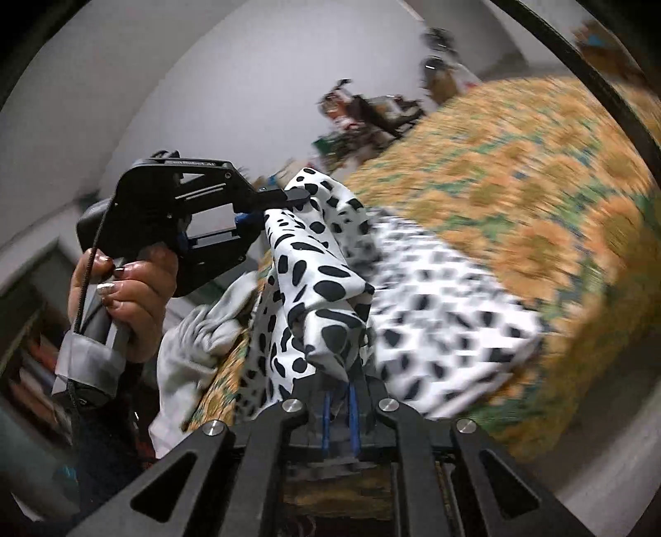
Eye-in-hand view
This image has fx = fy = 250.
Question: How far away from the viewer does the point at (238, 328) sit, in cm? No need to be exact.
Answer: That's 45 cm.

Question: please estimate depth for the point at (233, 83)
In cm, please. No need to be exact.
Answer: It's 179 cm away.

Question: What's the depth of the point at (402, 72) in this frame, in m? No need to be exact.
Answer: 1.94 m.

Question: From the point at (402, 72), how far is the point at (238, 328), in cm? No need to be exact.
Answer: Approximately 296 cm.

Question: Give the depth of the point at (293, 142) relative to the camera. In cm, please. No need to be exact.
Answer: I'd estimate 226 cm.

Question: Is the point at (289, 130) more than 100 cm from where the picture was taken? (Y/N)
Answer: Y

